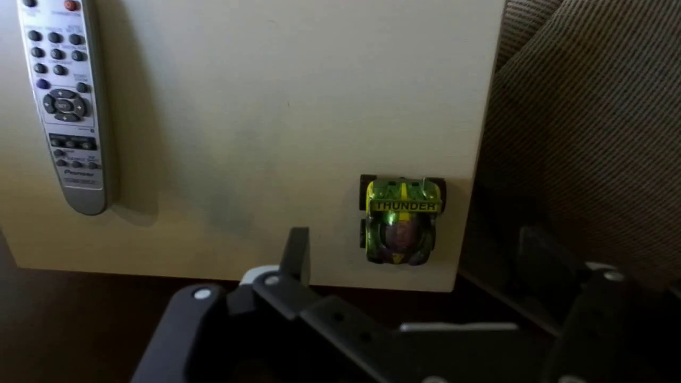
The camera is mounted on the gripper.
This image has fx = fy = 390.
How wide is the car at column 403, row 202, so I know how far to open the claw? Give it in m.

0.054 m

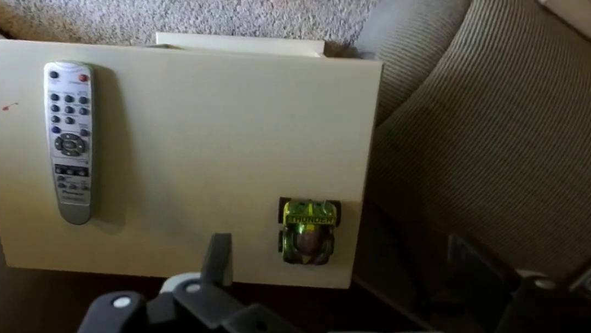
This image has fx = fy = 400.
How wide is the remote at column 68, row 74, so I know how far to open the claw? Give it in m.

0.045 m

